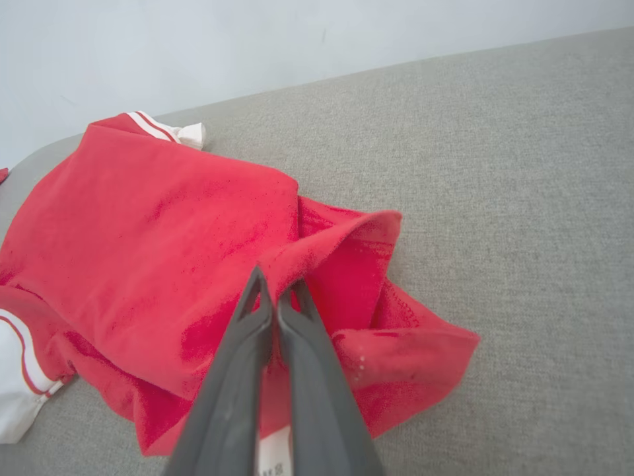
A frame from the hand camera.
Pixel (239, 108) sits 40.3 cm from the camera.
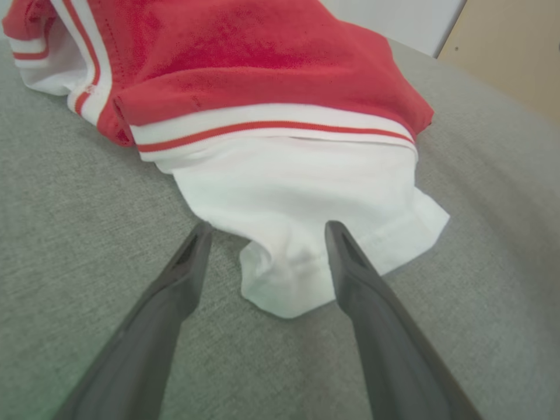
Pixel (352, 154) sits 15.0 cm from the camera.
